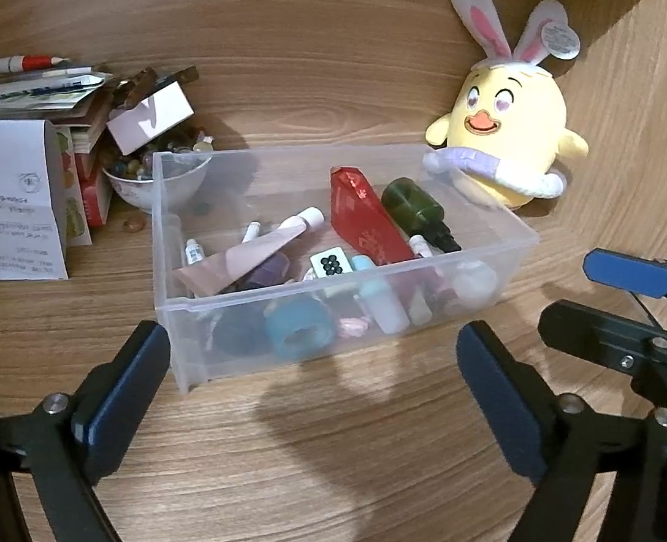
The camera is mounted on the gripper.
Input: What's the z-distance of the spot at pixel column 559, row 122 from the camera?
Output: Maybe 339 mm.
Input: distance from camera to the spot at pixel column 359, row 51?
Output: It's roughly 371 mm from the lens.
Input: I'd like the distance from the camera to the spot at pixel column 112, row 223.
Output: It's roughly 308 mm from the lens.
